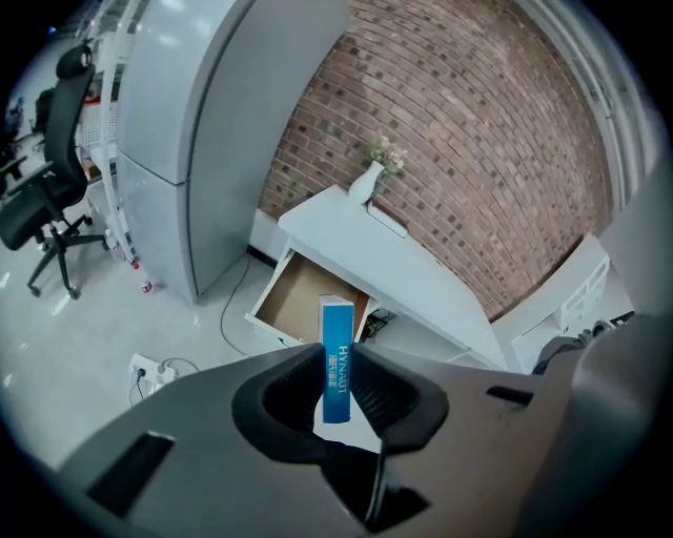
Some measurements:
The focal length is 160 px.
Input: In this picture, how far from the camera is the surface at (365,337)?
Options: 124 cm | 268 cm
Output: 124 cm
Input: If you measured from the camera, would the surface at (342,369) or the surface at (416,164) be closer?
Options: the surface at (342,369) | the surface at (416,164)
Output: the surface at (342,369)
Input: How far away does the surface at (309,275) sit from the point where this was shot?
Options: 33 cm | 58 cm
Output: 58 cm
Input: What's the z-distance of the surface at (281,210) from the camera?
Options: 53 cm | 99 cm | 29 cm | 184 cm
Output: 99 cm
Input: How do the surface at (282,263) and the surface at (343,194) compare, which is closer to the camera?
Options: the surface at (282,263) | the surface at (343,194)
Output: the surface at (282,263)
